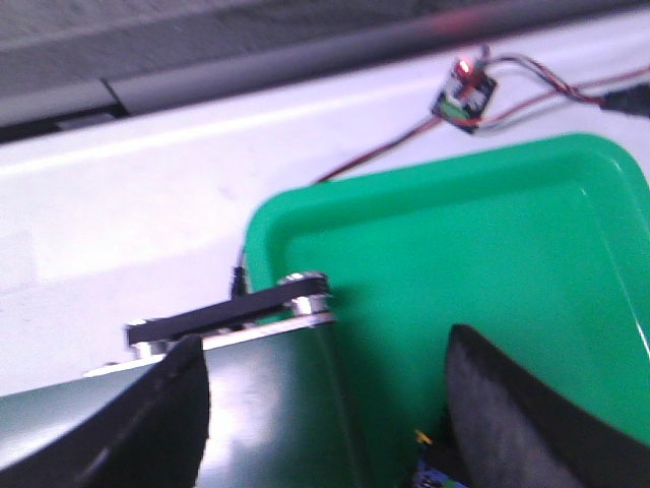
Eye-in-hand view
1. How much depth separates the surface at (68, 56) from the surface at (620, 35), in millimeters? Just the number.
101
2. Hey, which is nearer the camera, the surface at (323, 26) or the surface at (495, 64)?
surface at (323, 26)
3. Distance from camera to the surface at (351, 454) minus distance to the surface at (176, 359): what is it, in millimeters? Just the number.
138
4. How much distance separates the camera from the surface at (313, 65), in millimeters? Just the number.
369
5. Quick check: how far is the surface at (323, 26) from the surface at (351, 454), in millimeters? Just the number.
244
